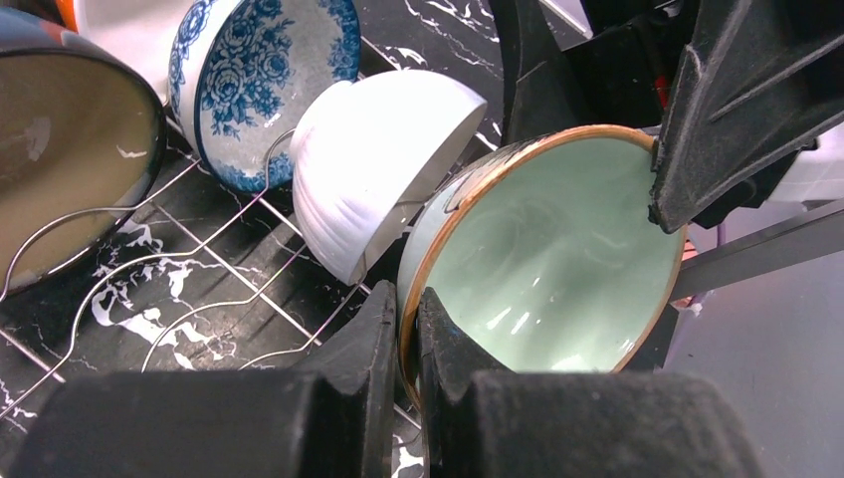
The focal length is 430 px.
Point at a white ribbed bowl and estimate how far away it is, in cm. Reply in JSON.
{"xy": [378, 160], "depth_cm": 17.0}
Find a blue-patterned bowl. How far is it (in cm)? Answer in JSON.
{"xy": [269, 90], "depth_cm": 26.6}
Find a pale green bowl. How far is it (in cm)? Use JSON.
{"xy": [548, 250], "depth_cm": 17.3}
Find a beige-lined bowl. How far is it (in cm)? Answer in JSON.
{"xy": [70, 169], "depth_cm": 19.9}
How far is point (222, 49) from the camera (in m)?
0.231
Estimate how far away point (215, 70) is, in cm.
23.3
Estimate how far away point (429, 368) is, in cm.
8.1
